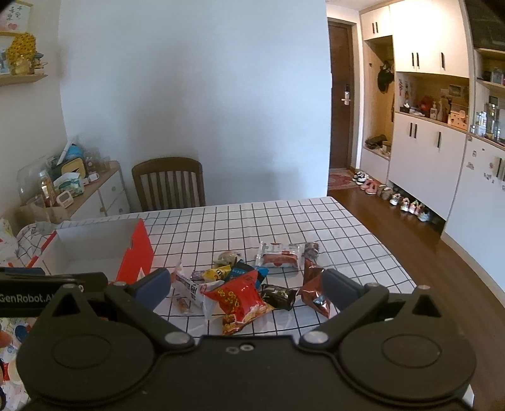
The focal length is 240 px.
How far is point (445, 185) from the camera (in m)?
1.451
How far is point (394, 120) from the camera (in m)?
1.951
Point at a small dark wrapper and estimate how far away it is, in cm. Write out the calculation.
Position in the image: (279, 297)
Edges: (274, 308), (279, 286)
Apparent size = sqrt((279 - 274)**2 + (308 - 286)**2) = 23 px
Physical size ~ 3.8 cm
Distance = focal length * physical size / apparent size = 240 * 3.8 / 23 = 39.7 cm
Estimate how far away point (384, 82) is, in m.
2.201
